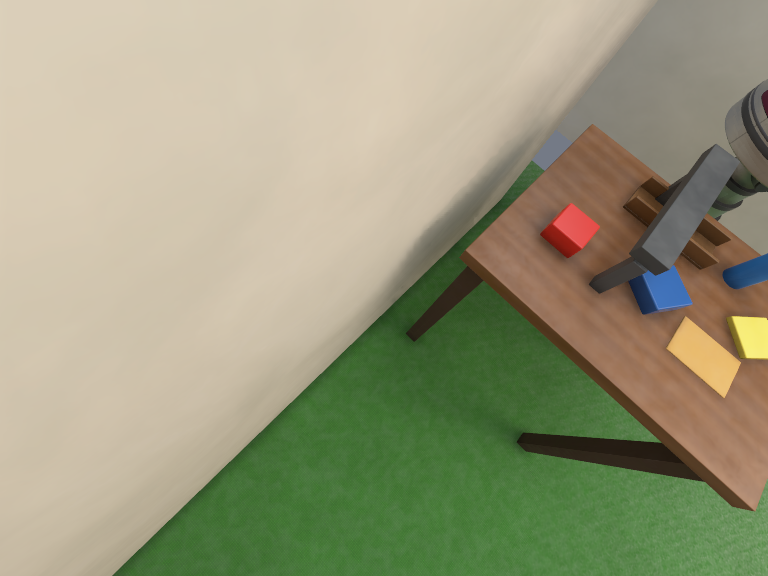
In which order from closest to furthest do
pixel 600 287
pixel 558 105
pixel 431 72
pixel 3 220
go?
pixel 3 220
pixel 431 72
pixel 600 287
pixel 558 105

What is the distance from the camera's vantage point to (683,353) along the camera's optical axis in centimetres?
71.6

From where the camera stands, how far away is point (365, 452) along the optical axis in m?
1.281

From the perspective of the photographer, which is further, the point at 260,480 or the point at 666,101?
the point at 666,101

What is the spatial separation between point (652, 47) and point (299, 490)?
7.372ft

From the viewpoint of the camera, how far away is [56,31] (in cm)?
10.5

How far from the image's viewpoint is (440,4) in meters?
0.237

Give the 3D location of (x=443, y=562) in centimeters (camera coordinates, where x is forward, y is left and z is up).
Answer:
(119.9, -20.3, -93.7)

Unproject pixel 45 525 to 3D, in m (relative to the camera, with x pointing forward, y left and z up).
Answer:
(0.380, 0.366, -0.257)

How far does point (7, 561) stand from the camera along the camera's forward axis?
0.373 meters

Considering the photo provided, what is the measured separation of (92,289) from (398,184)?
33.1 cm

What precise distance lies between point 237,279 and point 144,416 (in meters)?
0.199

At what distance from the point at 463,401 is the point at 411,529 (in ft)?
1.573

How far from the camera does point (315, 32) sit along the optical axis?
0.177 m

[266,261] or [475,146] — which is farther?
[475,146]

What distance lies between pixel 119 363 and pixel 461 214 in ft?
3.158

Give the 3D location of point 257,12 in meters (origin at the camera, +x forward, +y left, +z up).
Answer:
(0.147, 0.053, 0.115)

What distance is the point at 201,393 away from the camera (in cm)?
45.2

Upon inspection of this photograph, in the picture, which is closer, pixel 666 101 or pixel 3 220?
pixel 3 220

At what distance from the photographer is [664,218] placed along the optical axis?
63.9 cm

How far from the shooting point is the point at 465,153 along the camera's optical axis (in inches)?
22.64

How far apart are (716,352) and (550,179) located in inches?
19.69

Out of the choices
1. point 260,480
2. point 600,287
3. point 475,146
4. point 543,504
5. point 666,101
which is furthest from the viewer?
point 666,101
